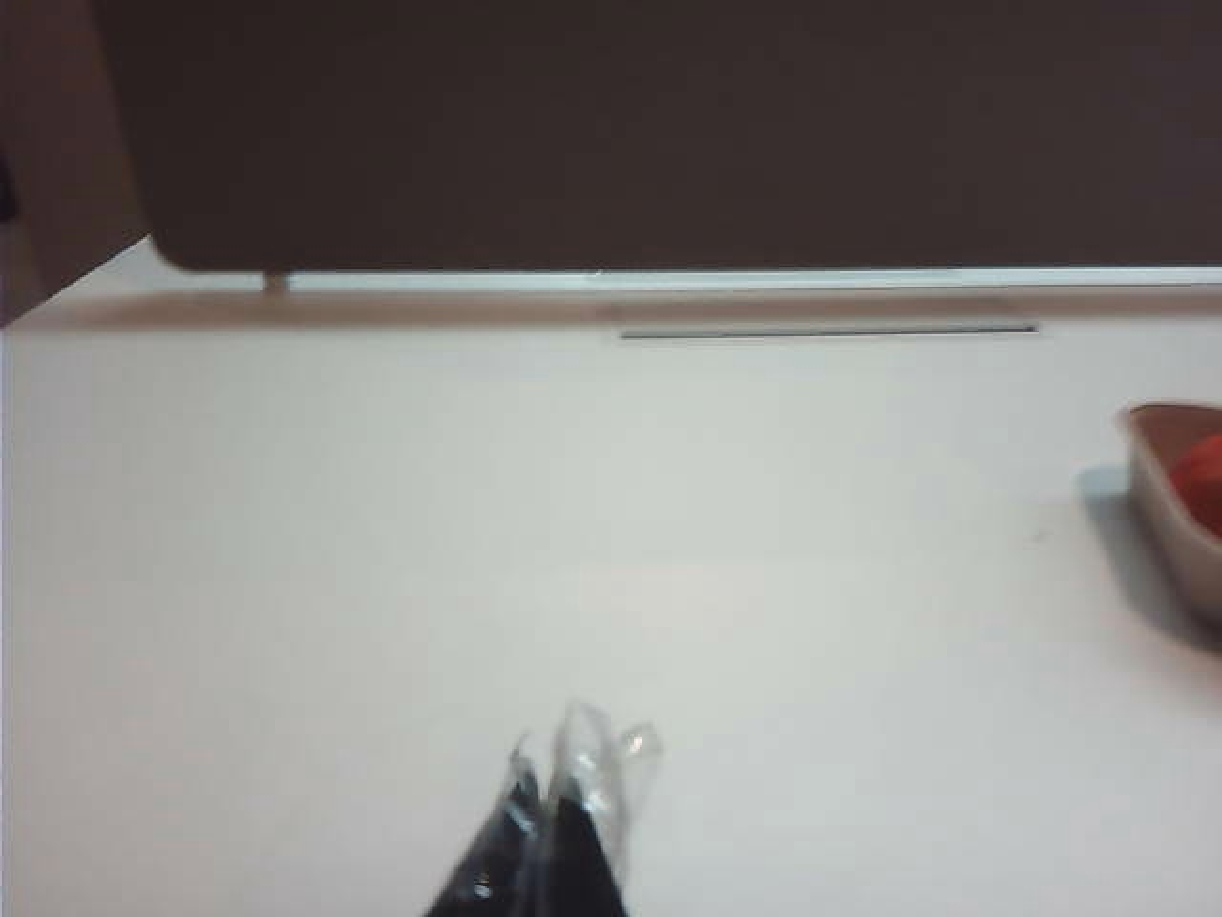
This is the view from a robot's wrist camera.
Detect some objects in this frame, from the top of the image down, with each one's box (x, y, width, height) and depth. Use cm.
dark brown panel: [95, 0, 1127, 269]; 75.4 cm
white bowl: [1121, 403, 101, 220]; 50.6 cm

